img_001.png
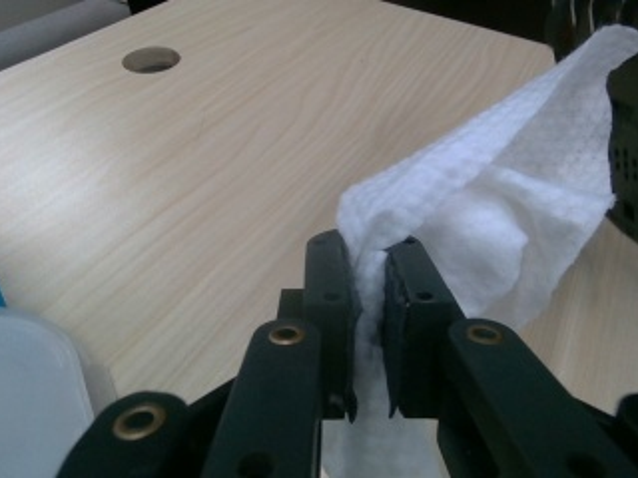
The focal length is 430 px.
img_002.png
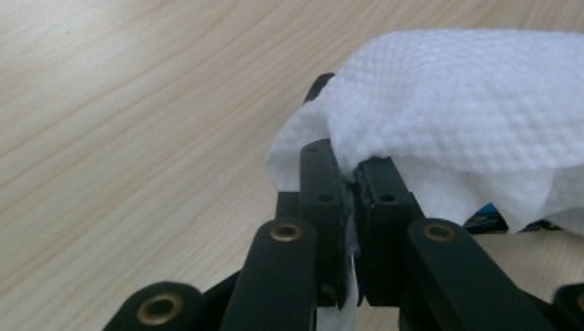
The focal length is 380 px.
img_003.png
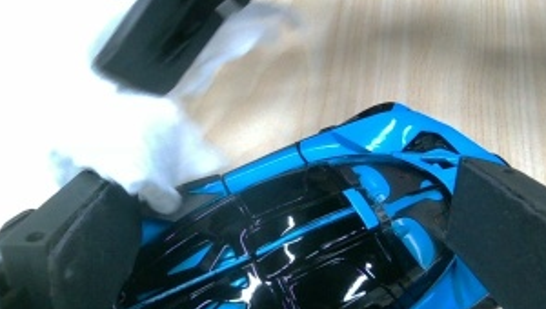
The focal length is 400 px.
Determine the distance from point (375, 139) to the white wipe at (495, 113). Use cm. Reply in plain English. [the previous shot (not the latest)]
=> It comes to 3.1 centimeters.
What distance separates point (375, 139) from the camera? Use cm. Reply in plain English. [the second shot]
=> Somewhere near 9.7 centimeters.
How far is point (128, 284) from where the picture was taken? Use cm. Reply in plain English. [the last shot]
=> About 8.6 centimeters from the camera.
